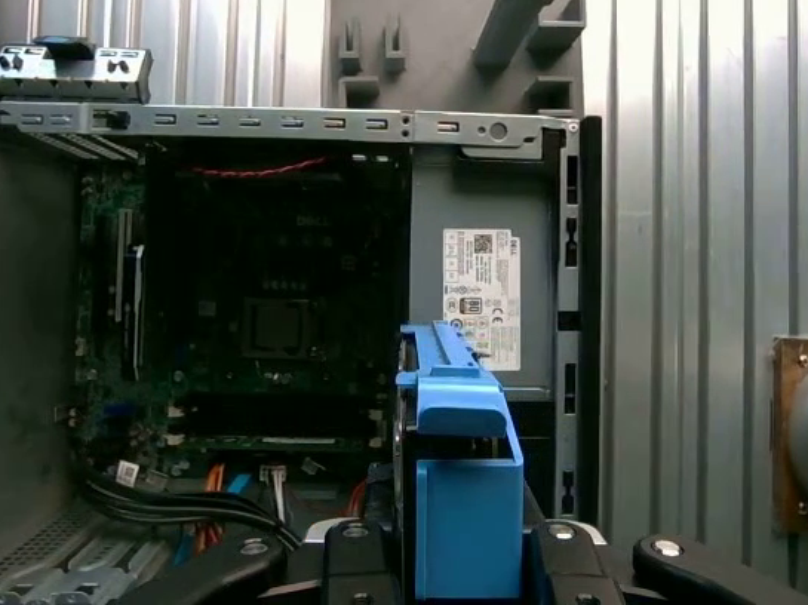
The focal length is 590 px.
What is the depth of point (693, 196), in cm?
49.2
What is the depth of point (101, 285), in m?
0.445
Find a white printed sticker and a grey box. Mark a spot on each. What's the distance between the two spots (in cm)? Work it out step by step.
White printed sticker: at (481, 283), depth ≈ 32.1 cm
Grey box: at (487, 189), depth ≈ 32.2 cm
Offset in the image plane ≈ 5.2 cm
Depth offset = 32.2 - 32.1 = 0.1 cm
Distance = √(offset in the image plane² + depth offset²) = √(5.2² + 0.1²) = 5.2 cm
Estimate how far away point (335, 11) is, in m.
0.479
